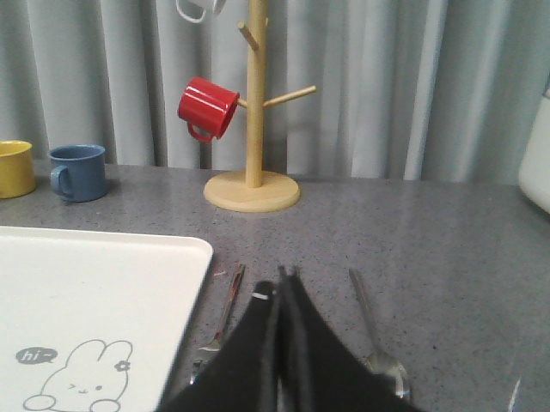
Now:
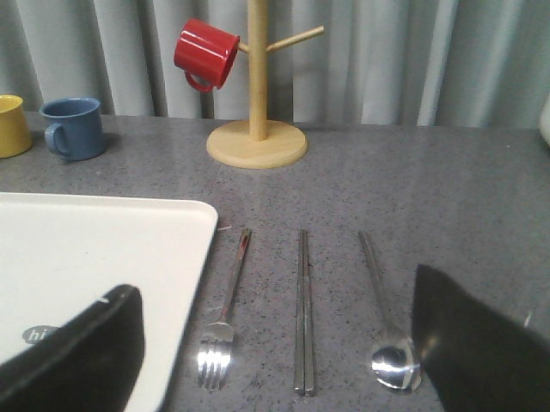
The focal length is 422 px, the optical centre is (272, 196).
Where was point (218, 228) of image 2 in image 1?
[213, 263]
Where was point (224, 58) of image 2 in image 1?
[224, 111]
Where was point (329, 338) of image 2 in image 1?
hidden
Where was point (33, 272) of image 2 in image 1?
[29, 299]
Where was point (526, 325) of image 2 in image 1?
[512, 355]
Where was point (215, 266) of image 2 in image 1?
[208, 297]
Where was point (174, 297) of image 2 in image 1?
[168, 324]
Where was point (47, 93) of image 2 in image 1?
[54, 143]
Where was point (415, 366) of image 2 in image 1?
[405, 393]
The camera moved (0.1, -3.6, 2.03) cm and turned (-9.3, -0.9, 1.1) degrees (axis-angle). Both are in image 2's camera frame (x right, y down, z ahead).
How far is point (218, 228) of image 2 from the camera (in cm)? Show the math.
Same point in image 1: (213, 263)
Lens distortion: small
Corrected for the turn = (213, 263) rotated by (9.3, 0.9, -1.1) degrees = (221, 195)
Shift in y = 195 − 228 = -33 px
Pixels from centre = 195 − 196 = -1 px
Depth = (focal length × move down − pixels from centre × move ahead) ÷ shift = (422 × (-3.6) − (-1) × 2.03) ÷ (-33) = (-1519.2 − (-2.03)) ÷ (-33) = -1517.17 ÷ (-33) = 46.0 cm
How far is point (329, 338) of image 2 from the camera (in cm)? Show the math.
Same point in image 1: hidden, so can't triangulate
Estimated depth ≈ 33.8 cm
